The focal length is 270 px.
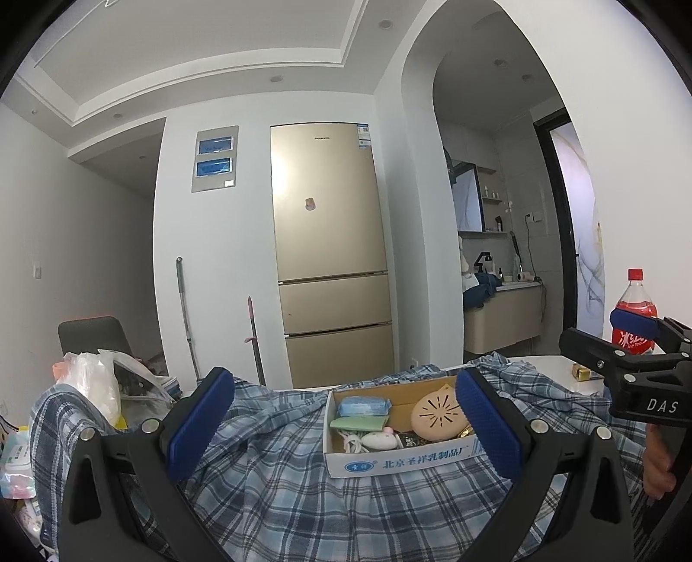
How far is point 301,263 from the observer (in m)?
1.20

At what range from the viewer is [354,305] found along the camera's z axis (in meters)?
1.26

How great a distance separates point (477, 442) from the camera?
249 mm

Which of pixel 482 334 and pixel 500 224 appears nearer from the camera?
pixel 482 334

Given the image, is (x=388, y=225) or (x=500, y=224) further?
(x=500, y=224)

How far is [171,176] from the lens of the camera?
1.48 metres

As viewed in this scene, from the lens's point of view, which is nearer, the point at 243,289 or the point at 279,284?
the point at 279,284

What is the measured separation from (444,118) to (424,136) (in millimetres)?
869

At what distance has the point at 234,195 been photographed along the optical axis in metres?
1.59

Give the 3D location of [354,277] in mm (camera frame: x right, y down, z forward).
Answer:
(39, -65, 1255)

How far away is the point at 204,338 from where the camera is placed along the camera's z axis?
1586 millimetres

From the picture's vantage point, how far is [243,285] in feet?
5.35

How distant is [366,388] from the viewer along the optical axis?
1.415 ft

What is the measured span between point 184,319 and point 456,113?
106.59 inches

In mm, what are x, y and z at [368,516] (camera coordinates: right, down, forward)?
(22, 216, 186)

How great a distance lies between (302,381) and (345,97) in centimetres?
205.4

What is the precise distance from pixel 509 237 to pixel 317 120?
1.89 meters

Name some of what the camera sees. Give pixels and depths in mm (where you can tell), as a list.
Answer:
- flat green pouch [359, 423]: 330 mm
- white plastic bag [93, 384]
